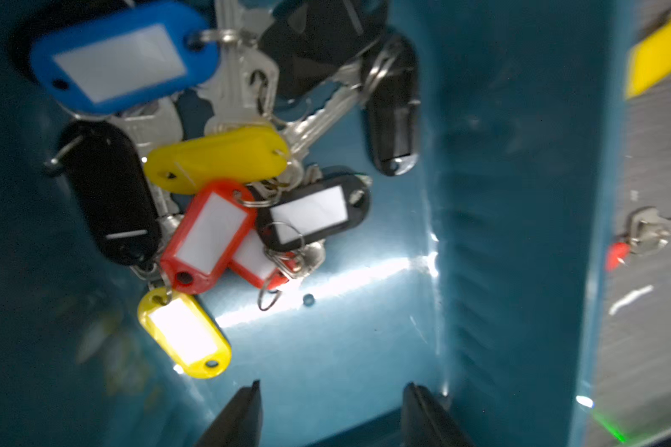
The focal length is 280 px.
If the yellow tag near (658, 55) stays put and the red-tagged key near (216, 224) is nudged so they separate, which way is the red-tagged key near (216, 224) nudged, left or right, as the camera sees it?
left

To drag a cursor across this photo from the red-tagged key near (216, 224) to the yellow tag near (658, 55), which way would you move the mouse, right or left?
right

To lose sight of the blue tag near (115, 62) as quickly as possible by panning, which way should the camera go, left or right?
right

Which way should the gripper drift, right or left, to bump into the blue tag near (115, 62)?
left

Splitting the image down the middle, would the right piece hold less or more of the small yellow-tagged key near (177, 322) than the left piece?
less

